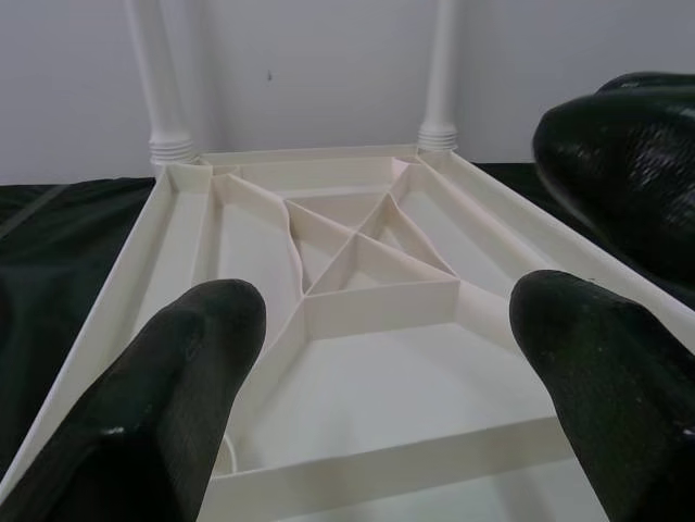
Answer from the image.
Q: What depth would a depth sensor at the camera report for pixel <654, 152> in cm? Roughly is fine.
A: 7 cm
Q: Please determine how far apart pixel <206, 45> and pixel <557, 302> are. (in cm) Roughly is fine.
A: 62 cm
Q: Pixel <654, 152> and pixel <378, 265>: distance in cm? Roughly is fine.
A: 27 cm
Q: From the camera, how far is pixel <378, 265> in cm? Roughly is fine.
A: 33 cm
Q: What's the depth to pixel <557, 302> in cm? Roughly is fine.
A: 9 cm
